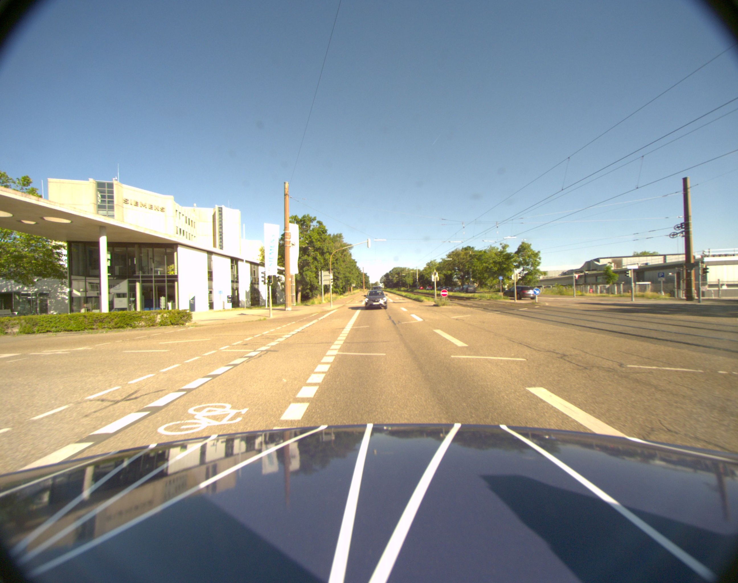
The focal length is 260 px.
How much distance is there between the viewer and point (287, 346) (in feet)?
27.1

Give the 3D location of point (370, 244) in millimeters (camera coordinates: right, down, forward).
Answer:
(13, -4960, 26035)

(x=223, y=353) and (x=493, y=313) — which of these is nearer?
(x=223, y=353)

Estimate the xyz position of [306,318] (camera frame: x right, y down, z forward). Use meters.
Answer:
(-4.23, 1.57, 17.25)

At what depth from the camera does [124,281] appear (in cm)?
2756

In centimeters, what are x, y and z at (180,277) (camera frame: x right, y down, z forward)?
(-2108, -186, 2880)

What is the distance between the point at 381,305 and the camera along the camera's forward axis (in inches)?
839

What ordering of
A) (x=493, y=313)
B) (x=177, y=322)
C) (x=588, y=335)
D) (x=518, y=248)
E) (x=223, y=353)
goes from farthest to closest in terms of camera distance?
1. (x=518, y=248)
2. (x=493, y=313)
3. (x=177, y=322)
4. (x=588, y=335)
5. (x=223, y=353)

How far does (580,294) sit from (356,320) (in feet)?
123

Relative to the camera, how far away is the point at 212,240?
262 ft

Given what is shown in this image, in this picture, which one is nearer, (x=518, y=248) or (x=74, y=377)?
(x=74, y=377)

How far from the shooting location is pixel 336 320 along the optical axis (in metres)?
15.3

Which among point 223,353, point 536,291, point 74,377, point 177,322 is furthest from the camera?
point 536,291

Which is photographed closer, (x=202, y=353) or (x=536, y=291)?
(x=202, y=353)

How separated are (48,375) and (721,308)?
34.0 metres

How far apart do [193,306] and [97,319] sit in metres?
18.3

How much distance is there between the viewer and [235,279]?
1579 inches

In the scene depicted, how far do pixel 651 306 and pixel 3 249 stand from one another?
183ft

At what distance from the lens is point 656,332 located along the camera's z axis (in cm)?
917

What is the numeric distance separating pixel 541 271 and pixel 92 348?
193 feet

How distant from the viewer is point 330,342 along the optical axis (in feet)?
28.5

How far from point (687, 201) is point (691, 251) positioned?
176 inches

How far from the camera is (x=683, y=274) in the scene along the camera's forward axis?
78.3ft
